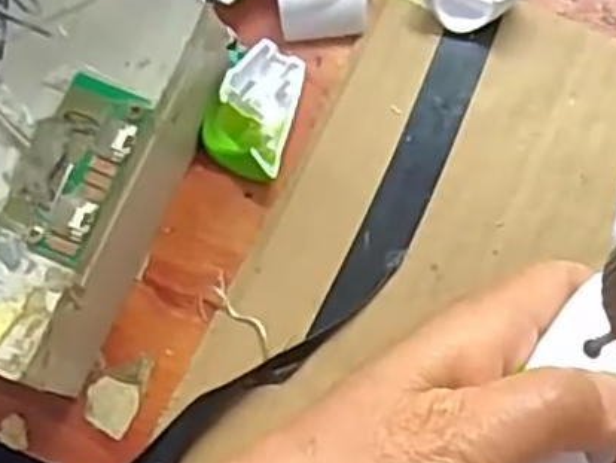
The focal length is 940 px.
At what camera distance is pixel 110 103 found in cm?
27.2

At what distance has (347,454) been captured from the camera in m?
0.228

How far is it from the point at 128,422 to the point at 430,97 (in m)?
0.144

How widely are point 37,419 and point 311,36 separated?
0.155 m

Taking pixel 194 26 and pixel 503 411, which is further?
pixel 194 26

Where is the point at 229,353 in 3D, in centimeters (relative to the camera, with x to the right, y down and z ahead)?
(-2.4, 3.8, 29.7)

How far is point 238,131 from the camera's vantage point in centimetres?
31.2

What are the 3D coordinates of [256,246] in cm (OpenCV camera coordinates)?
(-1.7, 0.5, 30.9)

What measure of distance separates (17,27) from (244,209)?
0.295 feet

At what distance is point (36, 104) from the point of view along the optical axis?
27.4 cm

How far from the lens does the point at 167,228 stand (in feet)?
1.039

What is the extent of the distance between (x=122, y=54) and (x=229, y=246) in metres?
0.073

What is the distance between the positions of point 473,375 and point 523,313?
27mm

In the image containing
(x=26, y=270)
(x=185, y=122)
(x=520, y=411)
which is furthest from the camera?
(x=185, y=122)

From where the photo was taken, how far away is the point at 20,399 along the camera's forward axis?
0.306 m

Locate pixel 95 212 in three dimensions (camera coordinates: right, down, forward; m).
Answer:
(-0.059, -0.005, 0.264)

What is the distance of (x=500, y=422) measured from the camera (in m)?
0.225

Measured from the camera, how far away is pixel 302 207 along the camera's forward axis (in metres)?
0.308

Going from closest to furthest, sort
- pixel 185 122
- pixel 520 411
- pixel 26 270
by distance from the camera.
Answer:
pixel 520 411 → pixel 26 270 → pixel 185 122

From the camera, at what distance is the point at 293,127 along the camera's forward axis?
12.50 inches

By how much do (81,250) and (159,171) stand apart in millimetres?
45

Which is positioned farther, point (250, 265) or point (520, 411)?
point (250, 265)

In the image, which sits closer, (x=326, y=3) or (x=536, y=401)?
(x=536, y=401)
